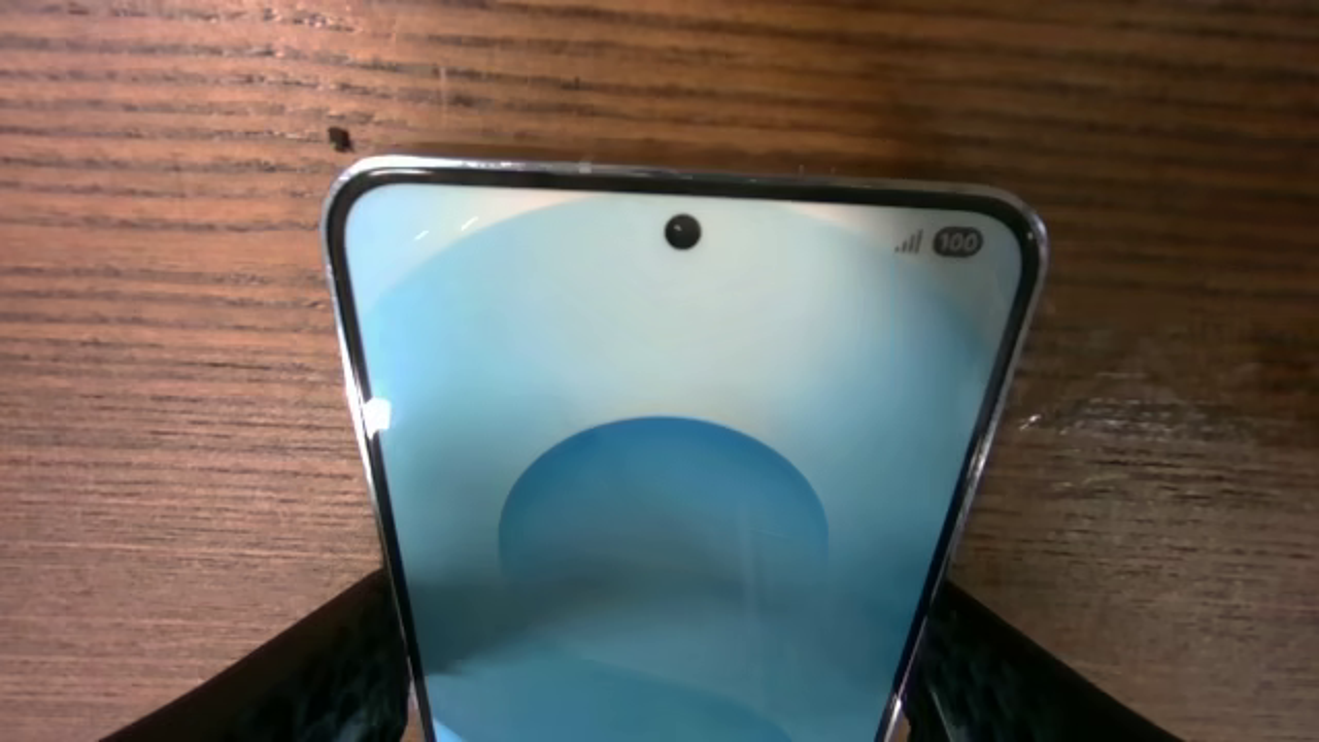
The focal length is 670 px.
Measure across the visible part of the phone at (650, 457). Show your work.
Actual span ≈ 7.1 cm
Endpoints: (362, 446), (980, 471)
Span in the image = √((980 − 362)² + (471 − 446)²) = 619 px
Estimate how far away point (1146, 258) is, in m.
0.074
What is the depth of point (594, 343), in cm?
6.9
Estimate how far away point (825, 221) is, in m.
0.064
